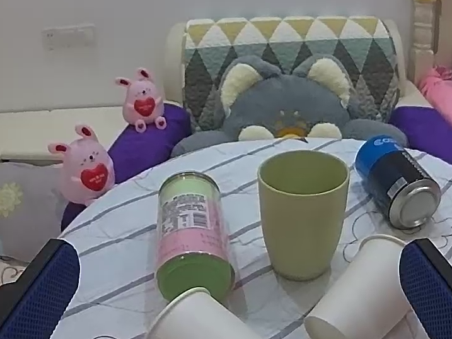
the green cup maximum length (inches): 5
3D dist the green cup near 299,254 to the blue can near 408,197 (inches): 5
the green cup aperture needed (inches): 3
